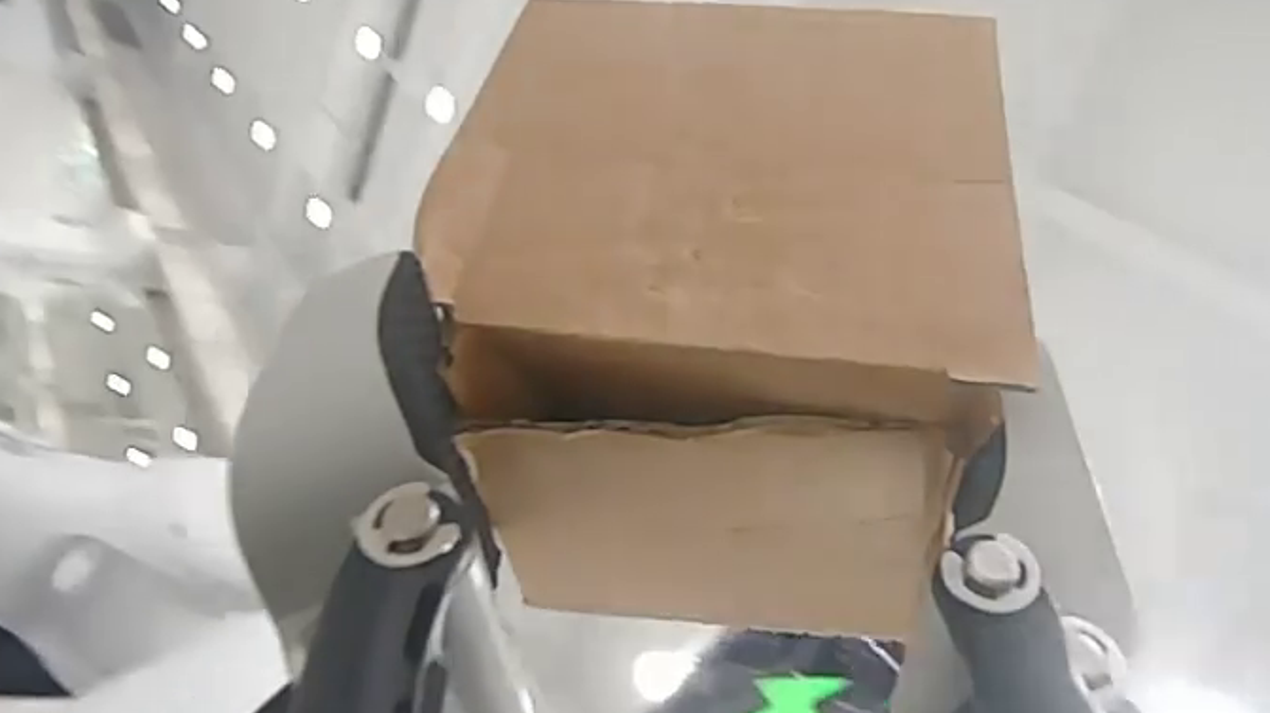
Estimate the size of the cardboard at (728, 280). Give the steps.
Actual size ≈ 10.0 cm
Edges: (711, 622), (742, 8)
Apparent size = √((742 − 711)² + (622 − 8)²) = 615 px
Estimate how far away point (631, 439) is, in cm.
11.6
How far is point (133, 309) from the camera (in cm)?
791.8
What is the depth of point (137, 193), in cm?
796.9
